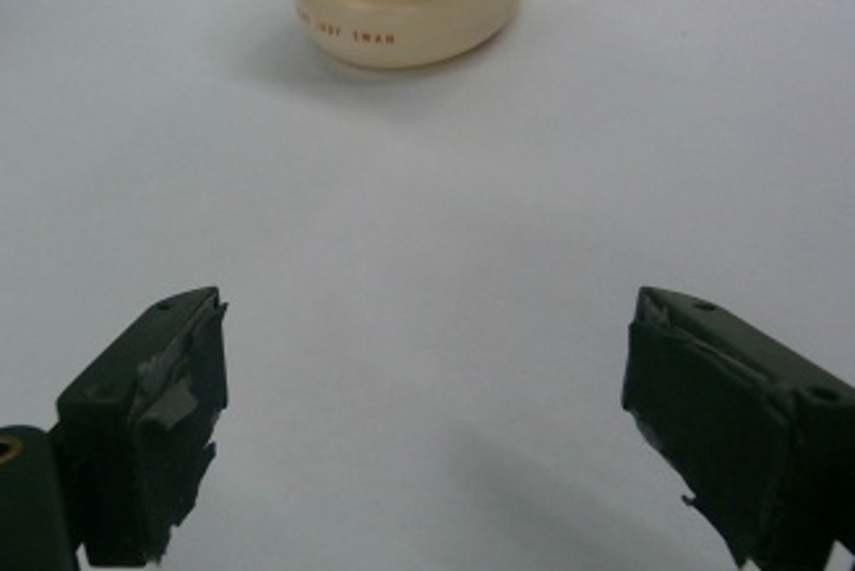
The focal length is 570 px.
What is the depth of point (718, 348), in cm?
7.8
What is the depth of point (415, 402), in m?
0.157
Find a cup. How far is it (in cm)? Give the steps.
Location: (410, 22)
Opposite edges: (308, 27), (504, 27)
Apparent size = 504 - 308 = 196 px
Physical size: about 8.3 cm
Depth = focal length * physical size / apparent size = 570 * 8.3 / 196 = 24.1 cm
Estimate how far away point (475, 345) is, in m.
0.164
